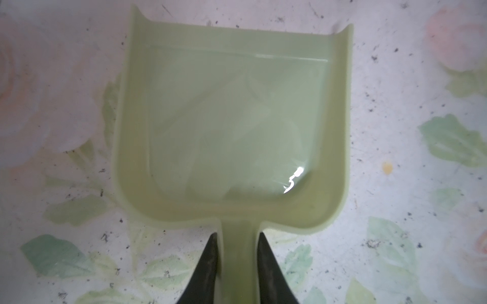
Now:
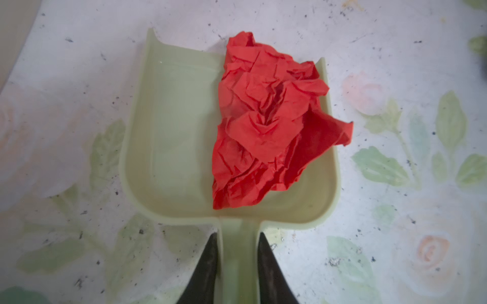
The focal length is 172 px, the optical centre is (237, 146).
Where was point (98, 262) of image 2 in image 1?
[121, 220]
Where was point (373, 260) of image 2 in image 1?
[419, 246]
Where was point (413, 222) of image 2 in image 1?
[480, 210]
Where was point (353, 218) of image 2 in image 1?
[404, 200]
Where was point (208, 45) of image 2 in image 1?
out of view
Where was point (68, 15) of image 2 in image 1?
out of view
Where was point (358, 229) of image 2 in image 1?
[409, 213]
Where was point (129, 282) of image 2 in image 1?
[153, 242]
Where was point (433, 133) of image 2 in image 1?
out of view
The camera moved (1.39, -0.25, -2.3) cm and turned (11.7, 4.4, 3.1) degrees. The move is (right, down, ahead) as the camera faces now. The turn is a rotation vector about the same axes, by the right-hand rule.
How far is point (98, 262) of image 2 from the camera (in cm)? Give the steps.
Match in image 1: (121, 220)
Lens distortion: small, but non-square pixels can throw off triangulation
Depth by eye ≈ 12.5 cm
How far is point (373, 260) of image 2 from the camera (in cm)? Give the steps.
Match in image 1: (419, 246)
Lens distortion: small, but non-square pixels can throw off triangulation
Depth by eye ≈ 14.0 cm
